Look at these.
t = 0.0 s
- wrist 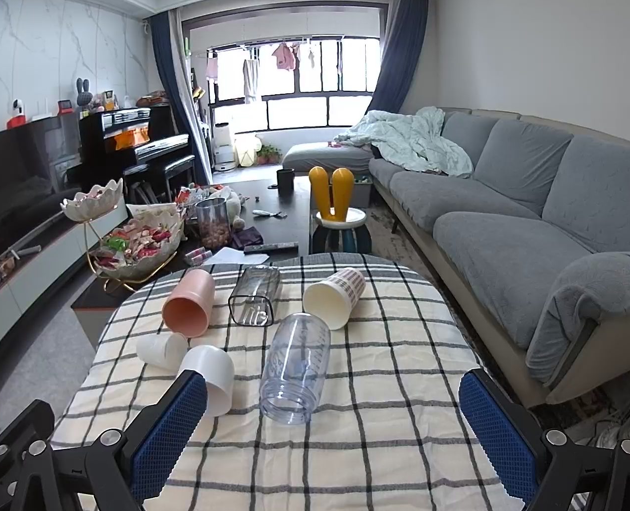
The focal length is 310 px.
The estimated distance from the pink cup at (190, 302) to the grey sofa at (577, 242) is 1.32 metres.
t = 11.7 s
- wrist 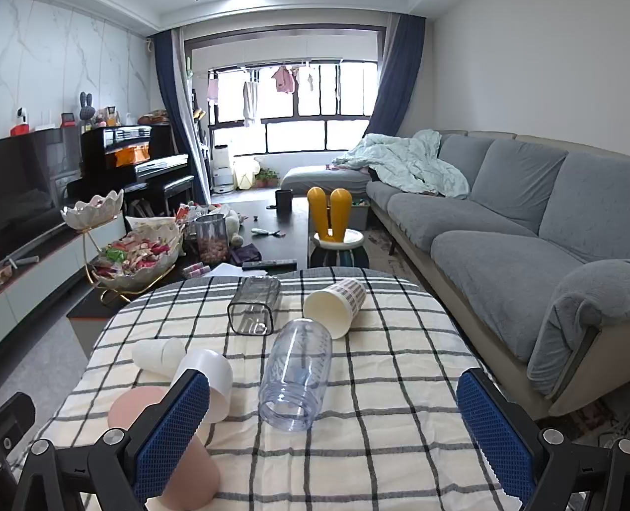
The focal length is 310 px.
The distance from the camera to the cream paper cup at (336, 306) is 0.40 metres.
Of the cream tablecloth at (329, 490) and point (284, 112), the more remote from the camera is point (284, 112).
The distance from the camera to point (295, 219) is 1.38 metres.
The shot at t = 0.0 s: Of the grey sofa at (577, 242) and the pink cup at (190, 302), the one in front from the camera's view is the pink cup.
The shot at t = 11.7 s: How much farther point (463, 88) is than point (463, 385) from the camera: 2.28 metres.
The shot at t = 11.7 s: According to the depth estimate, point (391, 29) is 2.73 metres from the camera.
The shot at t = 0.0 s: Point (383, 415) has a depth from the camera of 0.30 metres.
